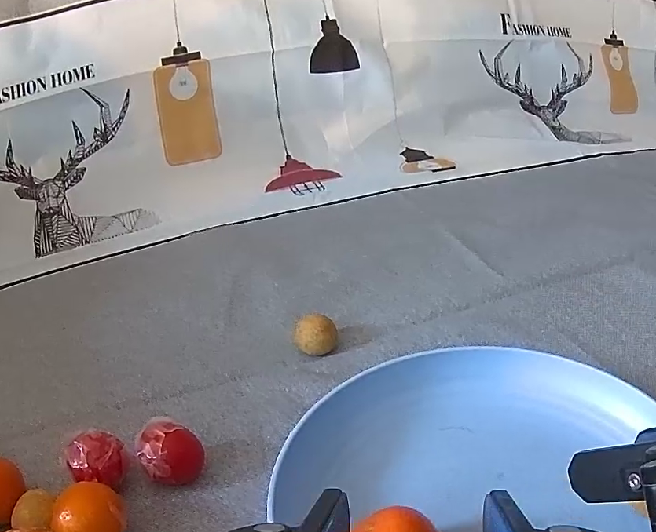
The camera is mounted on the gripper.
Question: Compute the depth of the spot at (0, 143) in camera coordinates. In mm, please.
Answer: 526 millimetres

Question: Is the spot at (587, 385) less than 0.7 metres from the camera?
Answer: yes

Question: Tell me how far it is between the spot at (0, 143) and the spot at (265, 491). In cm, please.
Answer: 47.2 centimetres

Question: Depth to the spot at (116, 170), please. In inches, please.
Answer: 22.4 inches

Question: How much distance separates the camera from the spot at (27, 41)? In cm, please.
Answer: 51.2 centimetres

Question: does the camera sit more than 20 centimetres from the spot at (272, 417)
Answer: yes

